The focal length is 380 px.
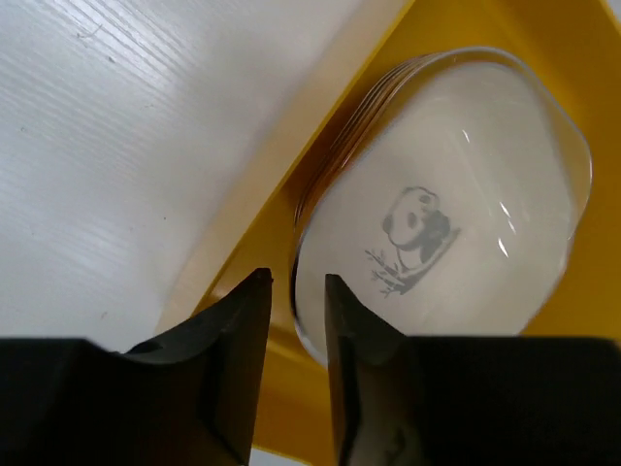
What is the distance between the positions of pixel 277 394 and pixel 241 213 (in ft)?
0.433

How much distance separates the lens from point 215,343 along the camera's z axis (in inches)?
3.02

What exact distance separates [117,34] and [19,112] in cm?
6.1

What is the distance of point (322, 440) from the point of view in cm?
25.9

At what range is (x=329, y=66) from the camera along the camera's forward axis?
0.686ft

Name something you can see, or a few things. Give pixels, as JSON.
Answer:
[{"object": "cream plate", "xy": [437, 213]}]

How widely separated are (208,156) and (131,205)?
0.050 metres

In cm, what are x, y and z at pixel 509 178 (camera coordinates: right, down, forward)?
(10.3, -3.0, 19.6)

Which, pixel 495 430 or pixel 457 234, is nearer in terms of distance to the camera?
pixel 495 430

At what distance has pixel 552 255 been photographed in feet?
0.668

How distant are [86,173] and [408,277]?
18.0 centimetres

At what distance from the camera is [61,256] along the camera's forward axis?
21.2 cm

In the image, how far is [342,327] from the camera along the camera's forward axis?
0.090 meters

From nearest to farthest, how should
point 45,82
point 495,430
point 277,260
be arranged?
1. point 495,430
2. point 45,82
3. point 277,260

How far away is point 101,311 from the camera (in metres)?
0.229

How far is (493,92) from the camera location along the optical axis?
0.553 ft

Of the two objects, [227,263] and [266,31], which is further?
[227,263]

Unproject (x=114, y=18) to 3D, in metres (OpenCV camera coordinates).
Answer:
(-0.093, -0.103, 0.179)
